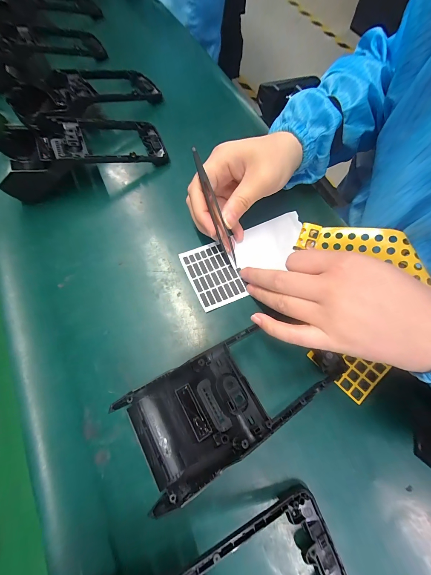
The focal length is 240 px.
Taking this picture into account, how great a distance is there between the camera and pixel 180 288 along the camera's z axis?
0.246 meters

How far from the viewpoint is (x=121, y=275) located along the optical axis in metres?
0.253

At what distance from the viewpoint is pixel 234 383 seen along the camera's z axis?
182 millimetres

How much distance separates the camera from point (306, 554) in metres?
0.167

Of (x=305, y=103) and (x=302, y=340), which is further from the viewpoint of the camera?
(x=305, y=103)

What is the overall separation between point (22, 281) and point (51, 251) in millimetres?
42

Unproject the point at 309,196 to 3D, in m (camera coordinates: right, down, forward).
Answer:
(0.119, -0.116, 0.309)

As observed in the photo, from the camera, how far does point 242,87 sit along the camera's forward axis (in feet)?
4.253

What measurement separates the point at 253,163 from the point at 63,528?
323 millimetres

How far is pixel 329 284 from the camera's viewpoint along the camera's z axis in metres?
0.180

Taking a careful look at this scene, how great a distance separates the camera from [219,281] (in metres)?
0.249

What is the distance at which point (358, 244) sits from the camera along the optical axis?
0.220m

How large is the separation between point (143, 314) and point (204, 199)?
125 millimetres

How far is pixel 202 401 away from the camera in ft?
0.599

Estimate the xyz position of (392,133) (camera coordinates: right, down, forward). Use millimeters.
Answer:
(154, -134, 212)

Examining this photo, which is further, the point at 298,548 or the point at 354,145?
the point at 354,145

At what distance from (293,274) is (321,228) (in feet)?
0.229

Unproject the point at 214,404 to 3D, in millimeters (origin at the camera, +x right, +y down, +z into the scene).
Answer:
(-1, 88, 182)

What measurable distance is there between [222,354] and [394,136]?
0.238 m

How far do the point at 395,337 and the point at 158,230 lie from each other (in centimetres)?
23.7

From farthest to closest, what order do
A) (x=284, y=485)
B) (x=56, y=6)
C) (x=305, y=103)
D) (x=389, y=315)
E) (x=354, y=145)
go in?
(x=56, y=6), (x=354, y=145), (x=305, y=103), (x=284, y=485), (x=389, y=315)

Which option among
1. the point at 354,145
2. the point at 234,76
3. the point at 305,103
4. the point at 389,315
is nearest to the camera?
the point at 389,315

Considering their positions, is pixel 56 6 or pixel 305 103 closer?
pixel 305 103
